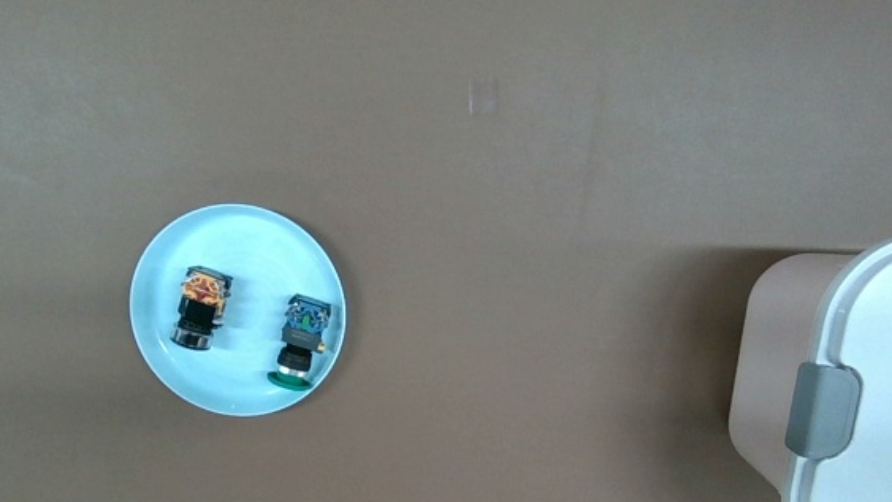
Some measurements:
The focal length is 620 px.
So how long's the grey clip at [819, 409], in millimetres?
65 millimetres, roughly.

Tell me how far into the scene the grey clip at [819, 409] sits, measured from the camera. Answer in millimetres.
I'd estimate 408 millimetres.

